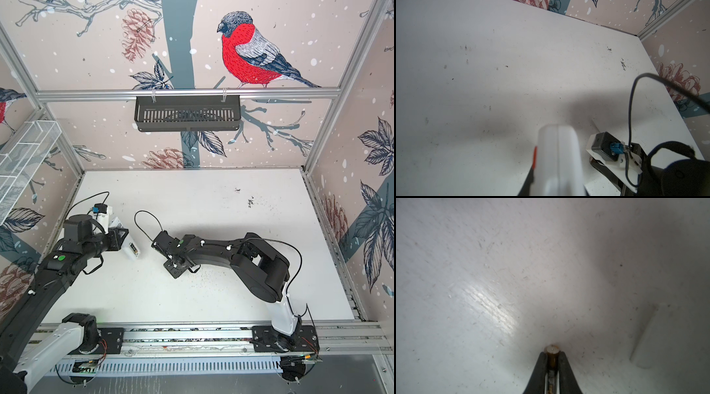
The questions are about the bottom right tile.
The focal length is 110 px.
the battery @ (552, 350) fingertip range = 0.8 centimeters
